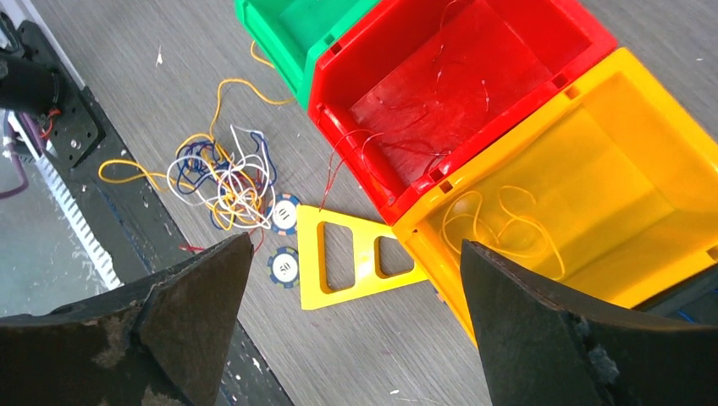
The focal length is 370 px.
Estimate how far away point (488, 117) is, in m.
0.294
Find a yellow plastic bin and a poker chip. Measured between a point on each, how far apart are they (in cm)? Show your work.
Yellow plastic bin: pixel (592, 185), depth ≈ 27.2 cm
Poker chip: pixel (283, 264), depth ≈ 35.6 cm
Offset across the image ≈ 25.9 cm
Depth offset = 35.6 - 27.2 = 8.4 cm
Straight-line distance = √(offset across the image² + depth offset²) = √(25.9² + 8.4²) = 27.2 cm
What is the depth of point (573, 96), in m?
0.213
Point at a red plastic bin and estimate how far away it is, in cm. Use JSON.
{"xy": [442, 69], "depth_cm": 30.5}
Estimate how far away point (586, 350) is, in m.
0.067
